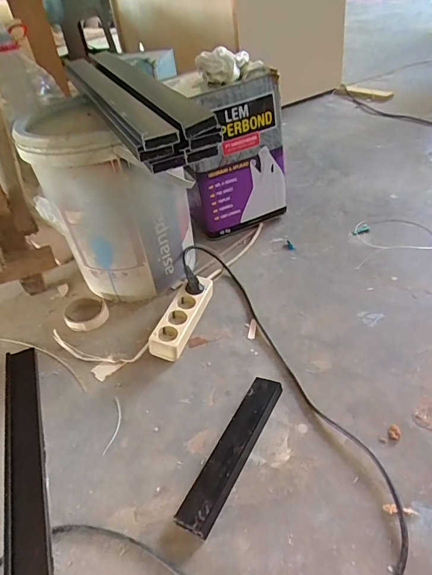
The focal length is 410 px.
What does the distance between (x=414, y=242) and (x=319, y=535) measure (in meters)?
0.63

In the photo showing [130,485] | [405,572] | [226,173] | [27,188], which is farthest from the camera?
[27,188]

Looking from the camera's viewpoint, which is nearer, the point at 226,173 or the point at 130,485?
the point at 130,485

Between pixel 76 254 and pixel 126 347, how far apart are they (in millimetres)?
238

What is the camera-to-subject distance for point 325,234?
1015mm

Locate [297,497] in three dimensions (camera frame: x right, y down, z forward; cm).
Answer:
(10.8, 27.7, 54.5)

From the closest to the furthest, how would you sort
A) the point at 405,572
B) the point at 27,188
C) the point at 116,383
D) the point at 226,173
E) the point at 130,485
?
the point at 405,572, the point at 130,485, the point at 116,383, the point at 226,173, the point at 27,188

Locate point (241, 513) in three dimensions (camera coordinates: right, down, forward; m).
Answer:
(0.033, 0.297, 0.541)

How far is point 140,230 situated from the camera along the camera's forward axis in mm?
807

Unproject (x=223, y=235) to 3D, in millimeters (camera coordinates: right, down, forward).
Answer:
(19, -132, 1051)

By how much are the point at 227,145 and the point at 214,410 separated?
1.903ft

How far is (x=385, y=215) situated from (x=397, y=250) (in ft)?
0.53

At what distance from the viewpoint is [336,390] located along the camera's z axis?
66.8 cm

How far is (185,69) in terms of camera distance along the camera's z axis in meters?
2.30

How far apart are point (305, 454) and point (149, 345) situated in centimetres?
32.2

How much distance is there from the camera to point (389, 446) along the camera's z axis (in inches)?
22.89

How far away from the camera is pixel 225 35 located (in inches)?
68.89

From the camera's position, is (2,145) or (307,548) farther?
(2,145)

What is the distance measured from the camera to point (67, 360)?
789 mm

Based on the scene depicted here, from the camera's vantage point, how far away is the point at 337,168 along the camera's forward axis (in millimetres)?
1238

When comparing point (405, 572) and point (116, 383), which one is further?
point (116, 383)

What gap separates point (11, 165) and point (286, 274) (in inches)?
24.82

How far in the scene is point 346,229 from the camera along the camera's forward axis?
1013 mm
